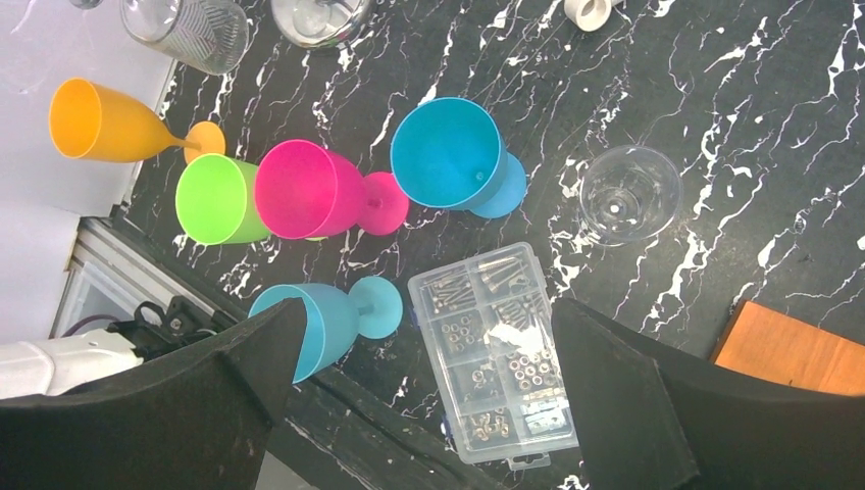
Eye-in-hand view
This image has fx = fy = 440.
Query: Suppose the blue cup seen at (458, 173) slid a tiny bit left within the picture. Would its on-screen distance from the pink cup seen at (316, 198) grow?
Result: no
Query: If the gripper and the green cup seen at (214, 203) were listed in the camera's left-to-right order, would the green cup seen at (214, 203) come first?
Result: yes
Query: Turn this photo 90° to the right: does the blue cup seen at (458, 173) end up below or above the green cup seen at (214, 203)?
Result: below
Query: As the wrist camera sees it, which direction, left or right, brings the gripper toward contact with the pink cup seen at (316, 198)?
Result: left
